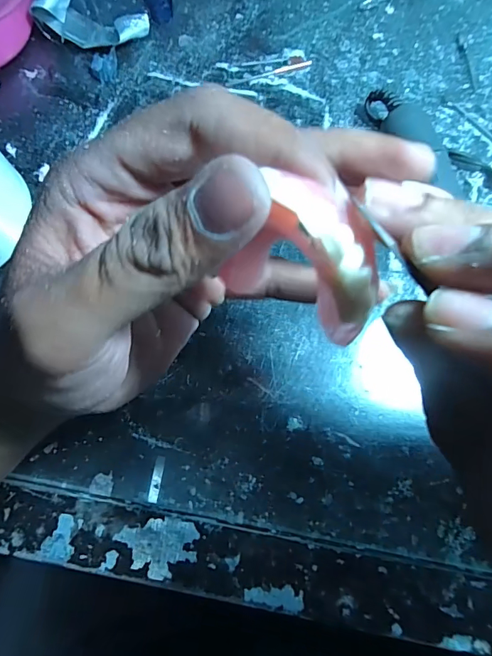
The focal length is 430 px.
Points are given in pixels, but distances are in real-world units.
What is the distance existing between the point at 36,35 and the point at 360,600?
39.9 centimetres

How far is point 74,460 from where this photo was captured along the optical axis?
222mm

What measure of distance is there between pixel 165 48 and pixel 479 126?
0.216 meters

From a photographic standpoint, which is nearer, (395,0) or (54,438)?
(54,438)

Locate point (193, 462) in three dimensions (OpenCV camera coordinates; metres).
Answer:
(-0.027, 0.068, 0.219)

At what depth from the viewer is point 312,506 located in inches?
8.36

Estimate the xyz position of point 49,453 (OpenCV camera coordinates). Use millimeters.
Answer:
(-102, 65, 223)

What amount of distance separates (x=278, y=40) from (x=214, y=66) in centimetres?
4.9

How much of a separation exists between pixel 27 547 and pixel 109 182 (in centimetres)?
18.7

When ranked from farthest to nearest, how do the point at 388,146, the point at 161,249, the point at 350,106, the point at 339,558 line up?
the point at 350,106
the point at 339,558
the point at 388,146
the point at 161,249

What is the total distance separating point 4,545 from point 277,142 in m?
0.225

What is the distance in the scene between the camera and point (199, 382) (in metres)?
0.229

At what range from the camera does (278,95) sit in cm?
27.8

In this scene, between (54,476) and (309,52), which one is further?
(309,52)

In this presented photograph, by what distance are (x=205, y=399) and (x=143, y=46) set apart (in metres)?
0.250

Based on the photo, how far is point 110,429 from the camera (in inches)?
8.77

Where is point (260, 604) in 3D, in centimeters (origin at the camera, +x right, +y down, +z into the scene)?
(0.7, 12.7, 20.1)

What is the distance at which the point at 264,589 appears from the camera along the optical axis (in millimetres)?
203

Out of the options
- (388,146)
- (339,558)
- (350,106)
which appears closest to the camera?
(388,146)

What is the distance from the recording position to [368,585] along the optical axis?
0.202 meters

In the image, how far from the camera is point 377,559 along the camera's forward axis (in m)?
0.205

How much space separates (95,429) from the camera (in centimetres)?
22.4

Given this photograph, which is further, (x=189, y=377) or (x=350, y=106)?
(x=350, y=106)
